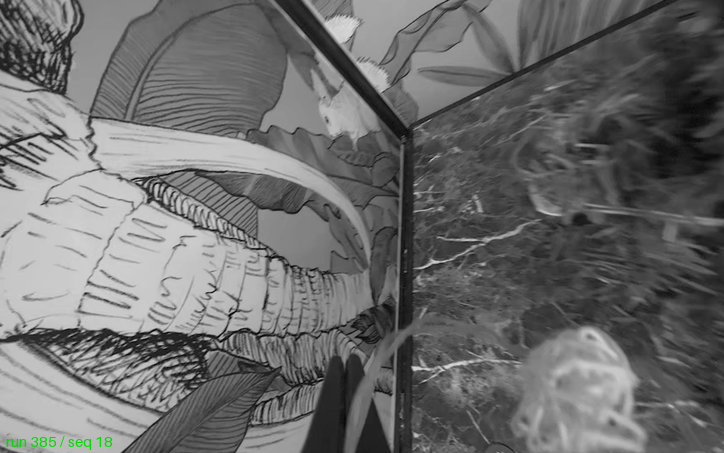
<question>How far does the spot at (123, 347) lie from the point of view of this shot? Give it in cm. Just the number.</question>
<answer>24.6</answer>
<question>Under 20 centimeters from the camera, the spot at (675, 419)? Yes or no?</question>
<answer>No</answer>
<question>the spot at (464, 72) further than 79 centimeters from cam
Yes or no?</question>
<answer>No</answer>
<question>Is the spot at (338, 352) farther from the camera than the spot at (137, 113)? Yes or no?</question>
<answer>Yes</answer>
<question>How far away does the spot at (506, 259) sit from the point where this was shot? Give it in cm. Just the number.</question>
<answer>47.2</answer>
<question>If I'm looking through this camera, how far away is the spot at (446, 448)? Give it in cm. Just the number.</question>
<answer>42.9</answer>
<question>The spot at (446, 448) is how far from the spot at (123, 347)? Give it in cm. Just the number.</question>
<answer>42.3</answer>
